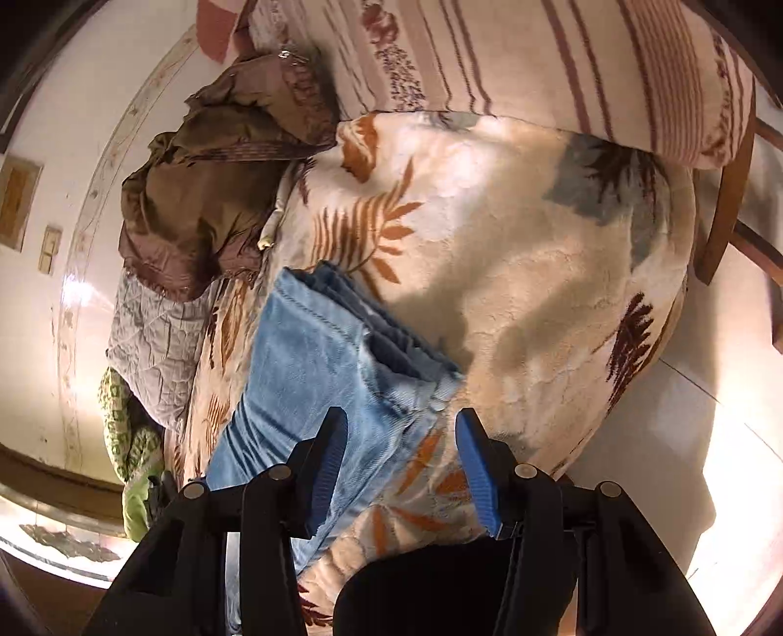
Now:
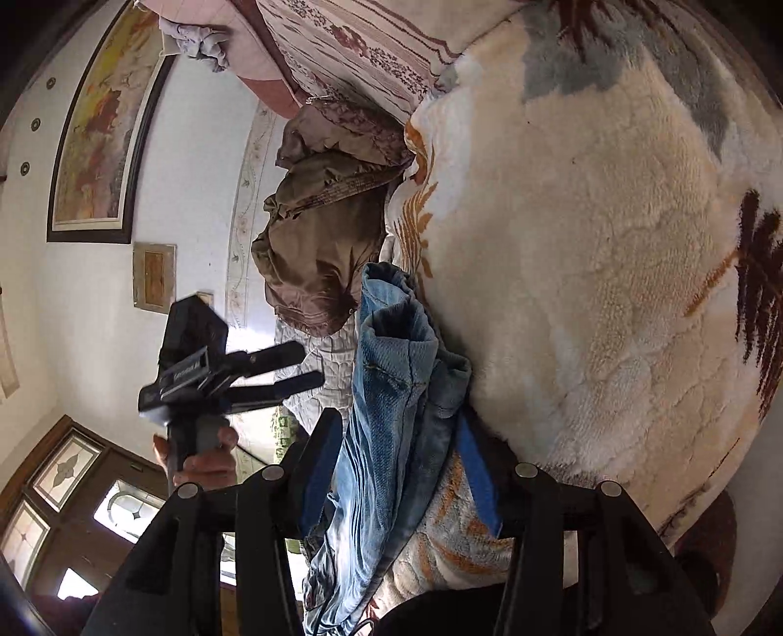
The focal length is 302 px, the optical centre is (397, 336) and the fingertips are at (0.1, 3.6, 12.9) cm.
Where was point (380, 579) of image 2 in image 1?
[316, 560]
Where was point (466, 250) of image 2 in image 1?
[454, 274]
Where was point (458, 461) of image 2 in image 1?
[433, 438]
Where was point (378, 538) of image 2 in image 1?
[329, 521]
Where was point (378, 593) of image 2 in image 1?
[307, 576]
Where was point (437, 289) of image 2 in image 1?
[403, 294]
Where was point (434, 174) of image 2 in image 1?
[414, 192]
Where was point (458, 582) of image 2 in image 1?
[412, 544]
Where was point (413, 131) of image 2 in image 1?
[371, 130]
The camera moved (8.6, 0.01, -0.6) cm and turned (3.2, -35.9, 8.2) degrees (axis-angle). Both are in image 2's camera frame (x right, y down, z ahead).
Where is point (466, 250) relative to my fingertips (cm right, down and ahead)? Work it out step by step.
Same point in image 1: (454, 274)
Lens distortion: small
With the camera's turn undone = (454, 274) rotated by (-3.2, 35.9, -8.2) degrees = (697, 243)
Parallax in x = 697 - 466 = 231 px
Pixels from centre = 697 - 397 = 300 px
Depth = (focal length · move right - pixels from centre · move ahead) / parallax = (302 · 8.6 - 300 · (-0.6)) / 231 = (2597.2 - (-180)) / 231 = 2777.2 / 231 = 12.0 cm
Right of the camera ≈ 2.9 cm
Down from the camera ≈ -3.6 cm
From the fingertips = (right, down, depth) - fingertips = (2.9, -3.6, 12.0) - (0.1, 3.6, 12.9) = (2.8, -7.2, -0.9) cm
Between the fingers? no
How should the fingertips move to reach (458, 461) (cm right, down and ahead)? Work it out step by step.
Same point in image 1: (433, 438)
Lens distortion: small
With the camera's turn undone = (433, 438) rotated by (-3.2, 35.9, -8.2) degrees = (705, 475)
Parallax in x = 705 - 458 = 247 px
Pixels from centre = 705 - 397 = 308 px
Depth = (focal length · move right - pixels from centre · move ahead) / parallax = (302 · 8.6 - 308 · (-0.6)) / 247 = (2597.2 - (-184.8)) / 247 = 2782 / 247 = 11.3 cm
Right of the camera ≈ 2.5 cm
Down from the camera ≈ 5.1 cm
From the fingertips = (right, down, depth) - fingertips = (2.5, 5.1, 11.3) - (0.1, 3.6, 12.9) = (2.4, 1.5, -1.6) cm
Between the fingers? maybe
